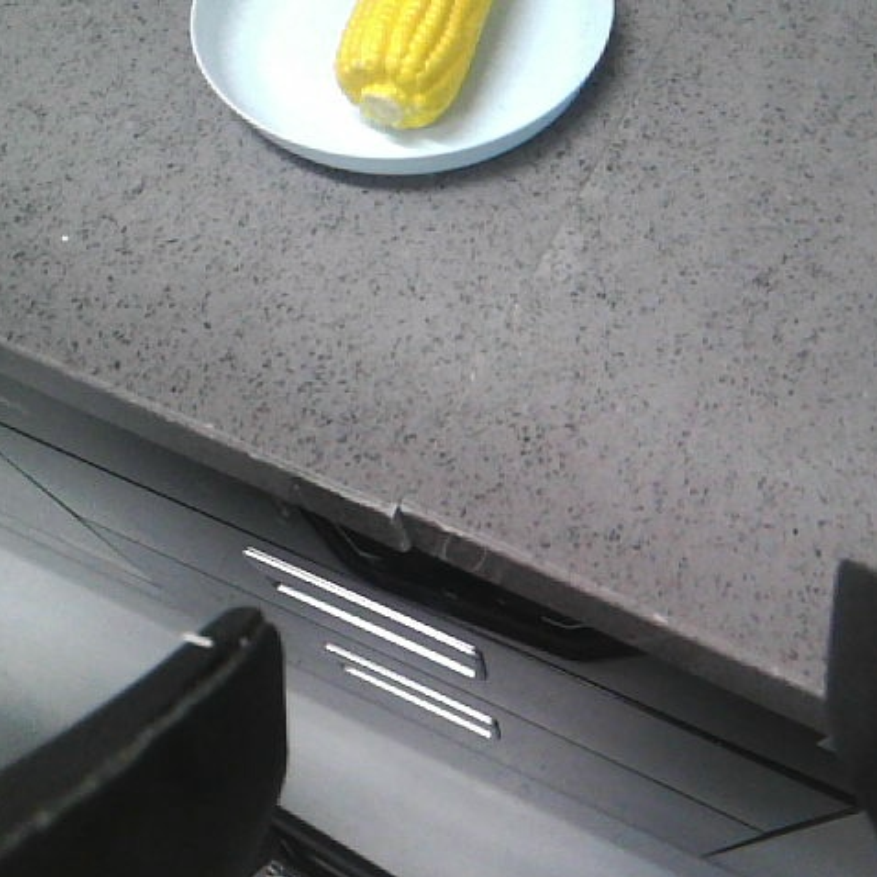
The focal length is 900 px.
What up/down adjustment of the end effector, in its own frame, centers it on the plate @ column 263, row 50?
Up 0.082 m
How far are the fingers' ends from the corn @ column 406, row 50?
0.299 m
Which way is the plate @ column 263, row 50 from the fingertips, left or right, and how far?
Left 0.131 m
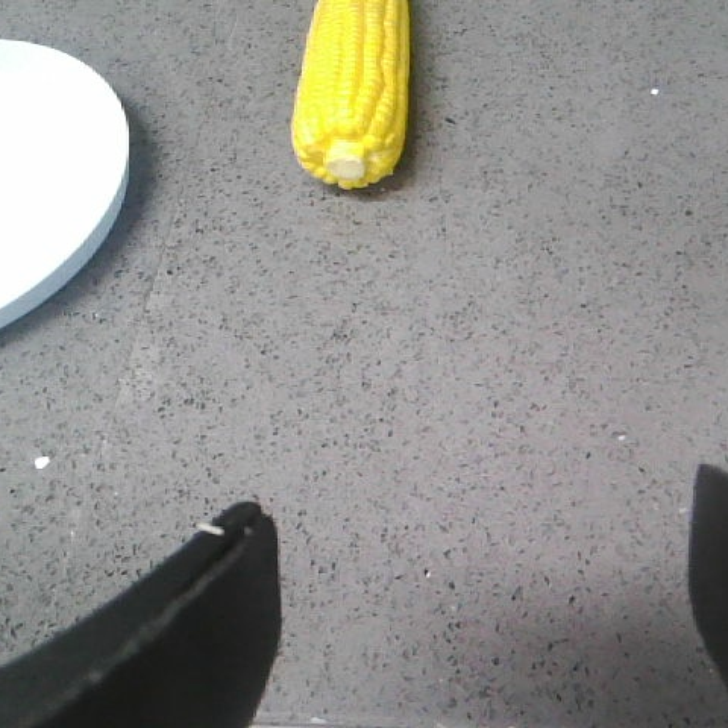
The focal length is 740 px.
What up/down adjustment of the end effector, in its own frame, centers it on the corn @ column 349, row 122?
Up 0.049 m
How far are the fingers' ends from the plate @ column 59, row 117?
0.358 m
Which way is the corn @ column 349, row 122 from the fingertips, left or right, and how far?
Left 0.058 m
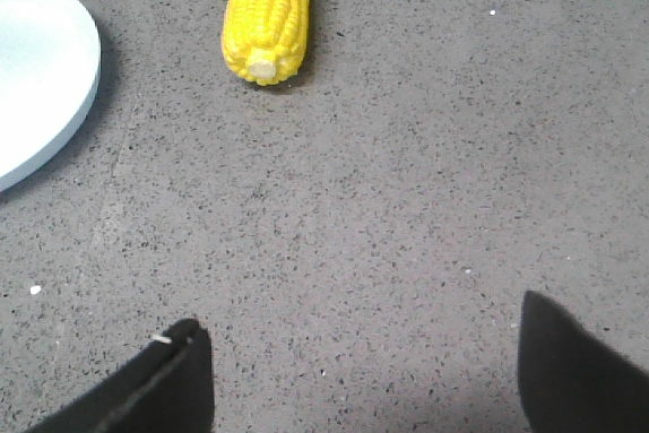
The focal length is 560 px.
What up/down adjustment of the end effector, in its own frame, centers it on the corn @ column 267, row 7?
Up 0.063 m
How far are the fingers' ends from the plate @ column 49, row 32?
0.356 m
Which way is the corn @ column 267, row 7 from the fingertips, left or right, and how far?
Left 0.057 m
